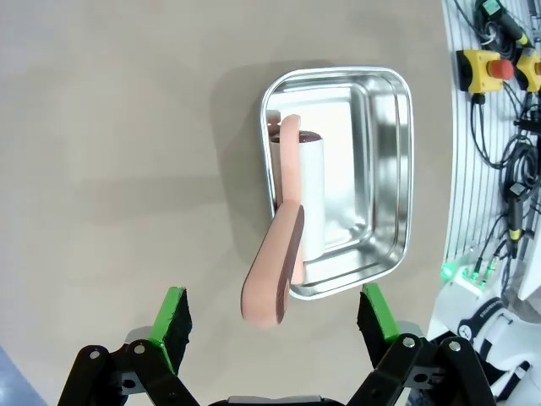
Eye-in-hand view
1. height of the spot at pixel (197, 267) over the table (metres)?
Its height is 0.000m.
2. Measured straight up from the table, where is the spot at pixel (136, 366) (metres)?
Its height is 0.180m.
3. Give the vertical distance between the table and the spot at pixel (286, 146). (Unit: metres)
It's 0.052m up.
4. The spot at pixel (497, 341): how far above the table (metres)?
It's 0.056m up.
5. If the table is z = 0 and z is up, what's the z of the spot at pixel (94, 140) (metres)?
It's 0.000m up.
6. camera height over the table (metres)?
It's 0.252m up.
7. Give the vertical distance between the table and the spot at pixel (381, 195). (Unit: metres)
It's 0.018m up.
